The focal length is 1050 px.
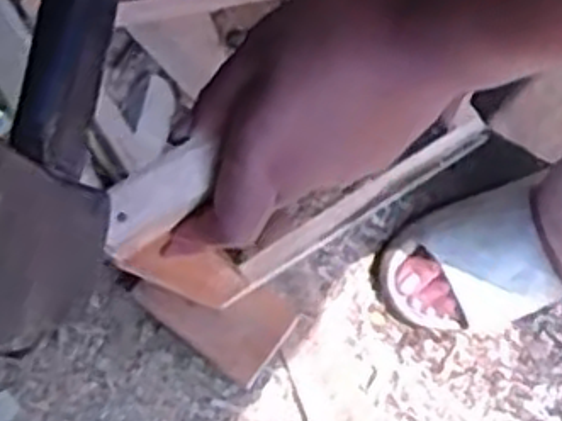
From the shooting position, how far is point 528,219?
1008mm

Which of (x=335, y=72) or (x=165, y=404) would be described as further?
(x=165, y=404)

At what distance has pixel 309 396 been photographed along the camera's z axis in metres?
1.011

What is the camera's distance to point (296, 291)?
40.31 inches

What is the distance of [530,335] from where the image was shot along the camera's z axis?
3.564 feet

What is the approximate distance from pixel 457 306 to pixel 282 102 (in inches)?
25.16

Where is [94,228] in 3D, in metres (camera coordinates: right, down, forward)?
(-0.069, 0.007, 0.393)

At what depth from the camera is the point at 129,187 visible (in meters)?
0.479

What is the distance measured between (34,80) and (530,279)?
2.458 ft

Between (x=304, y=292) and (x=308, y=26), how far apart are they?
605 millimetres

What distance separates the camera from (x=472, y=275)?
100.8cm

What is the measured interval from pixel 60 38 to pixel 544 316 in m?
0.827

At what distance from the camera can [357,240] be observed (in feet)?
3.450

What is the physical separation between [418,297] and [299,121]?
0.614m

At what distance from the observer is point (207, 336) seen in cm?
100.5

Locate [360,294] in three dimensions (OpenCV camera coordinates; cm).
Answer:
(7.9, 8.4, 104.5)

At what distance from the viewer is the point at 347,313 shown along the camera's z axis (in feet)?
3.398

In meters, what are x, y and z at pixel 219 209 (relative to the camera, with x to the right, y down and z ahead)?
(-0.028, 0.000, 0.481)

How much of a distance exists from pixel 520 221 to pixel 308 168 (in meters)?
0.590
